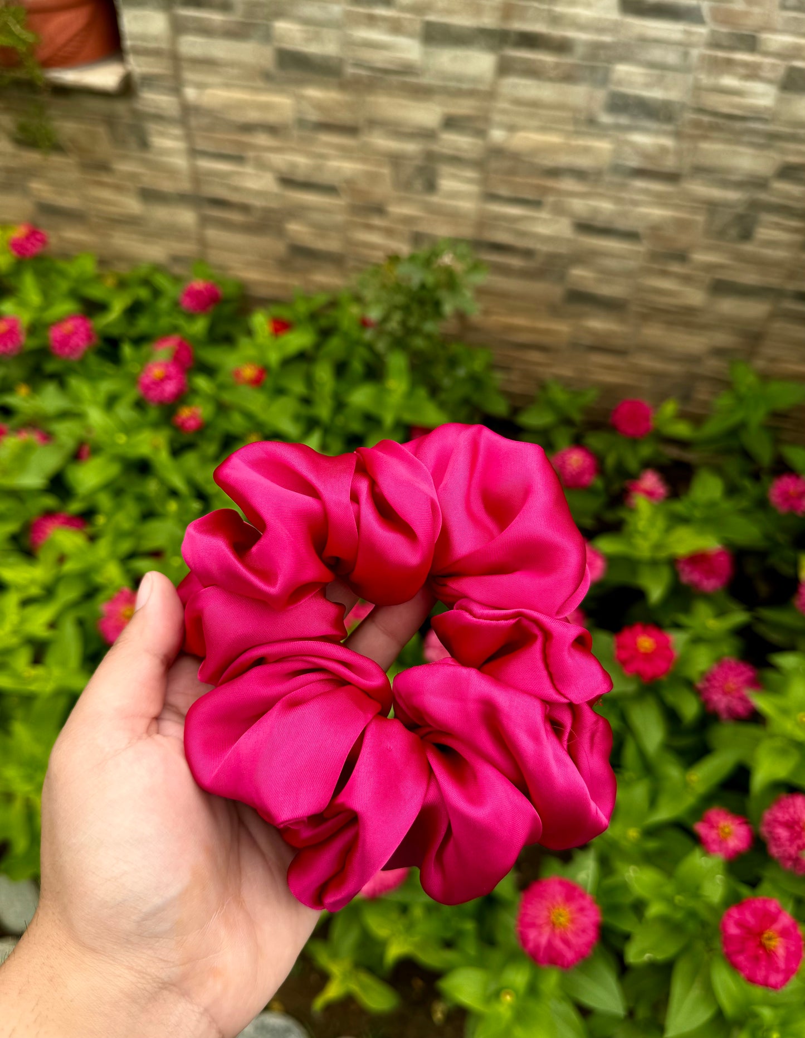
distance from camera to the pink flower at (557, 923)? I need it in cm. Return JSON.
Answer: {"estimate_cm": 62.9}
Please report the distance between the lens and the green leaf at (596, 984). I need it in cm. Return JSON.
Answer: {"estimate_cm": 68.0}
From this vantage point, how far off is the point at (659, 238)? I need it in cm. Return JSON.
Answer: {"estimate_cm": 91.8}
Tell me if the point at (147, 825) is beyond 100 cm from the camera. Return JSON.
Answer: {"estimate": false}
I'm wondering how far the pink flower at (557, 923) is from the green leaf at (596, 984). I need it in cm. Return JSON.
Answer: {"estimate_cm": 8.0}
